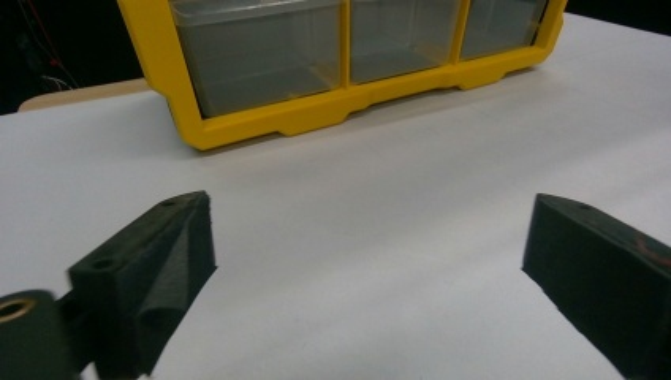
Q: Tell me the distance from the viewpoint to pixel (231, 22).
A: About 222 millimeters.
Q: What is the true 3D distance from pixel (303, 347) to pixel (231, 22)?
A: About 199 millimeters.
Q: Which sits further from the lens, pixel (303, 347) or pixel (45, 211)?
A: Pixel (45, 211).
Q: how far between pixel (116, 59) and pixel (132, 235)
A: About 1736 millimeters.
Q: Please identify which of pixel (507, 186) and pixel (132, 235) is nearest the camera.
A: Pixel (132, 235).
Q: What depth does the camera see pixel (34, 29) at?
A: About 1279 millimeters.
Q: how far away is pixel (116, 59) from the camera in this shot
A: About 1448 millimeters.
